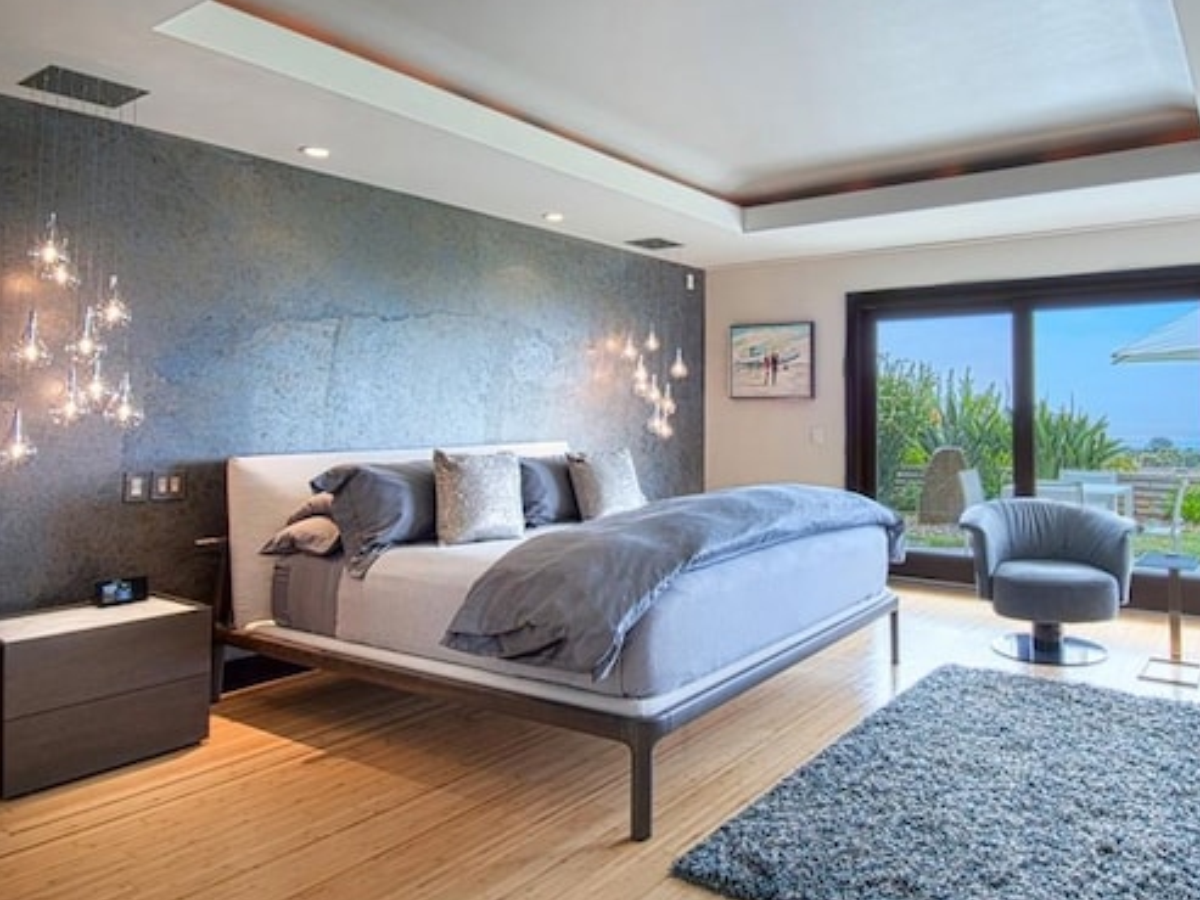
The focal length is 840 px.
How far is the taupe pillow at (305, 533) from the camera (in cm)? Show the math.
Edge pixels: (262, 546), (340, 548)
Real size ~ 34.2 cm
Size in pixels = sqrt((340 - 262)**2 + (548 - 546)**2) = 78 px
Depth = focal length * real size / size in pixels = 840 * 34.2 / 78 = 368.3 cm
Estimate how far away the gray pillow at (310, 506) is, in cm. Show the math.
Edge pixels: (285, 523), (333, 516)
Real size ~ 22.2 cm
Size in pixels = sqrt((333 - 285)**2 + (523 - 516)**2) = 49 px
Depth = focal length * real size / size in pixels = 840 * 22.2 / 49 = 380.6 cm
